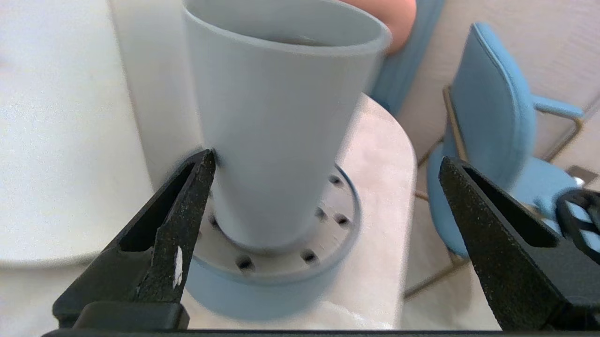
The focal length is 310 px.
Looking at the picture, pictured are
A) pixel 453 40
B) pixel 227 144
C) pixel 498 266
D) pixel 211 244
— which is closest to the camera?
pixel 498 266

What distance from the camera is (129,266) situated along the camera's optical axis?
0.260 feet

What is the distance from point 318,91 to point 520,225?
8.0cm

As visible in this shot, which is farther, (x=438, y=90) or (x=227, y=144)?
(x=438, y=90)

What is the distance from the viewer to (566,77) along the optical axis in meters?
1.051

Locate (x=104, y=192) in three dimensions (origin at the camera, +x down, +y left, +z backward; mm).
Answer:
(11, 106, -164)

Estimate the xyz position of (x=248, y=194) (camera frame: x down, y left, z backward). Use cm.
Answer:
(1.0, 2.5, -14.7)

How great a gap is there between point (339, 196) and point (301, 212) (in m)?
0.062

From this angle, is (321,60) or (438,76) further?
(438,76)

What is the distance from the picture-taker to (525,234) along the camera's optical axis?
0.314 feet

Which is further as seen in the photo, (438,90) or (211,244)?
(438,90)

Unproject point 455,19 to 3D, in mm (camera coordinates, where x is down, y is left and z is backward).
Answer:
(-526, -532, -1038)

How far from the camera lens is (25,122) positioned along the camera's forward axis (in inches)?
5.08

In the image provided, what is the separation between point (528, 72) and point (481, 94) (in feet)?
1.927

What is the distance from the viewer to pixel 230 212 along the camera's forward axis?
6.44 inches

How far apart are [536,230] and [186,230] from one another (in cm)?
11.3

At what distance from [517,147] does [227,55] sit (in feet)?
2.012

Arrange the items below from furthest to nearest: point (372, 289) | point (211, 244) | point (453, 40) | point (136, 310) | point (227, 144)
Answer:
point (453, 40)
point (372, 289)
point (211, 244)
point (227, 144)
point (136, 310)

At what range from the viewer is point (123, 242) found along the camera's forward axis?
0.088 m

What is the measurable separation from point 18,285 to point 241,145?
0.569 ft

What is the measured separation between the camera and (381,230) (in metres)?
0.281

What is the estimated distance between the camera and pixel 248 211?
6.17 inches

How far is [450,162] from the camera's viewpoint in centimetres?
12.8
